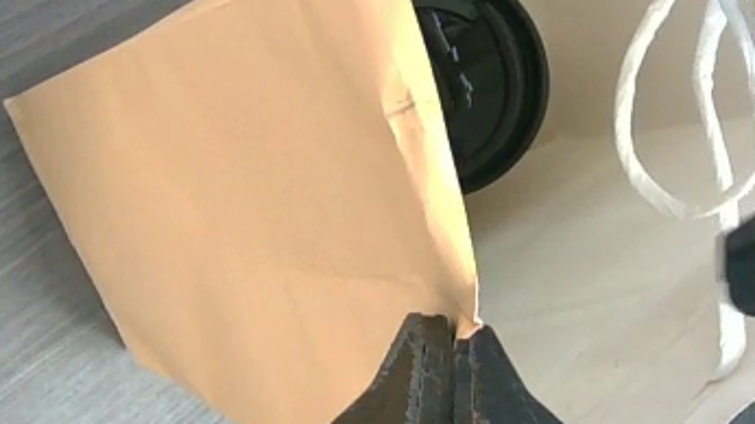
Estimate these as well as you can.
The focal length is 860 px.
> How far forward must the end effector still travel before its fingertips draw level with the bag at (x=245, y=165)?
approximately 37 mm
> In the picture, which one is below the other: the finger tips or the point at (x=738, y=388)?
the point at (x=738, y=388)
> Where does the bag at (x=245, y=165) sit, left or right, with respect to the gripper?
left
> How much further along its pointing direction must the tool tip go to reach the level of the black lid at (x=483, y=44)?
approximately 164 mm
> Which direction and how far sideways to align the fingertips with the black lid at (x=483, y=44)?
right: 10 mm
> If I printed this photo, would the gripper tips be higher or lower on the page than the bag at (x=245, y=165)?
lower
